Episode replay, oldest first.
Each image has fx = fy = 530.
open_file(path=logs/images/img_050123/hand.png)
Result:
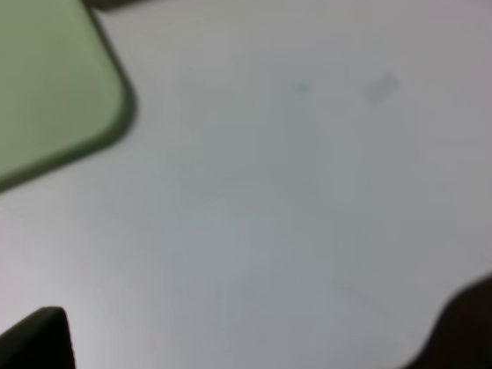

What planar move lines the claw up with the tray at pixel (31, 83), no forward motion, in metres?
left by 0.151 m, up by 0.015 m
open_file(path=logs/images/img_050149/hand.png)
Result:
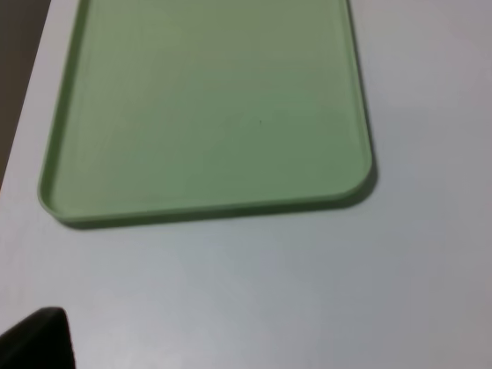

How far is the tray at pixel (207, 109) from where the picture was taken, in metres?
roughly 0.454 m
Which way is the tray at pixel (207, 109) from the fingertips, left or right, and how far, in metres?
left by 0.049 m
